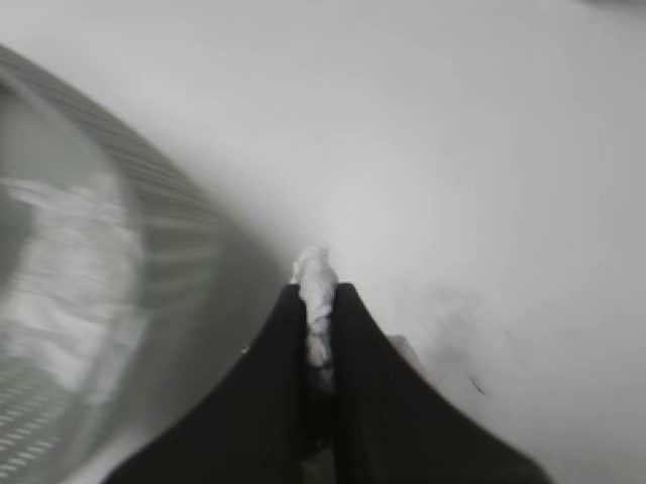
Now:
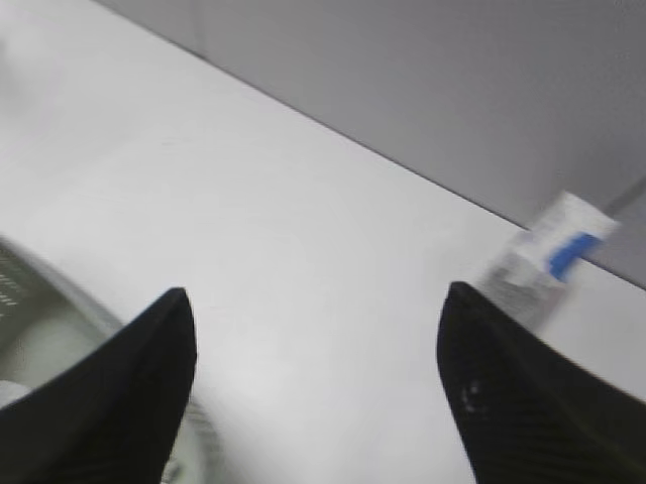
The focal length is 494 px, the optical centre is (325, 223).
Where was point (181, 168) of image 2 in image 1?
out of view
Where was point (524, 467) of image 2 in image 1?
on the gripper
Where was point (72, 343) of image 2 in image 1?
[20, 111]
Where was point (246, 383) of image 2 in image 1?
[233, 119]
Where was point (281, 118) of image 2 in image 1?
out of view
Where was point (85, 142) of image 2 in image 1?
out of view
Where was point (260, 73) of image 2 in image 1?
out of view
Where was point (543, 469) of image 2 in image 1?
on the gripper
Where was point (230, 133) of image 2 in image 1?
out of view
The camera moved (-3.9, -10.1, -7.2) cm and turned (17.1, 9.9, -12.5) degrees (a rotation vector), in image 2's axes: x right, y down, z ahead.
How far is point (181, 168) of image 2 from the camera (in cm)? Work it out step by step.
In image 1: out of view, so can't triangulate
Depth by eye: about 42.4 cm
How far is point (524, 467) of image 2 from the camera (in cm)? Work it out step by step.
In image 1: it moves with the camera, so can't triangulate
Depth by eye: about 8.0 cm
